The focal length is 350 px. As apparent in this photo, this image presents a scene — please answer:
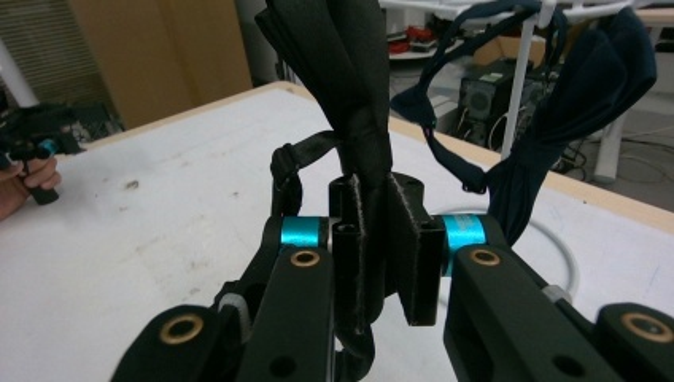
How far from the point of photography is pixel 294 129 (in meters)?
0.552

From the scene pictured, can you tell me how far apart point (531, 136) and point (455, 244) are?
101 mm

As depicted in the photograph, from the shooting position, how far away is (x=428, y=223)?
81mm

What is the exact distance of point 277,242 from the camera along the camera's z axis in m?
0.081

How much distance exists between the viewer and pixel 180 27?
5.774ft

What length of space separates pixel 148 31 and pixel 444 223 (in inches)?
79.91

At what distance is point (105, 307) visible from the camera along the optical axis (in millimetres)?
294

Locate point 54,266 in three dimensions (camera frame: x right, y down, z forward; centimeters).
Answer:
(-28.3, 7.7, 34.4)

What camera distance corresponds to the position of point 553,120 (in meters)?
0.141

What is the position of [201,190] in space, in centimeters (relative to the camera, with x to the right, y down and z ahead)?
(-17.1, 0.0, 43.5)

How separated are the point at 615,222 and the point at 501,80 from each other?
1277 mm

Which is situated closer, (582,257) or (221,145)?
(582,257)

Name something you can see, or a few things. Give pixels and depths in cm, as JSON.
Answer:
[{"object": "strap", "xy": [366, 102], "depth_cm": 9.9}]

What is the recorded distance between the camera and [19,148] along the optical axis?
0.355 metres

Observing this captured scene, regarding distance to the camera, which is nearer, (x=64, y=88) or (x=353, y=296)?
(x=353, y=296)

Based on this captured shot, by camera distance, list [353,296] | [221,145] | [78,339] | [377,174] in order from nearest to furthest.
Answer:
1. [353,296]
2. [377,174]
3. [78,339]
4. [221,145]

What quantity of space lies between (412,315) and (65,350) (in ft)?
0.998

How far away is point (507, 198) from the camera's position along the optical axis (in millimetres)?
171
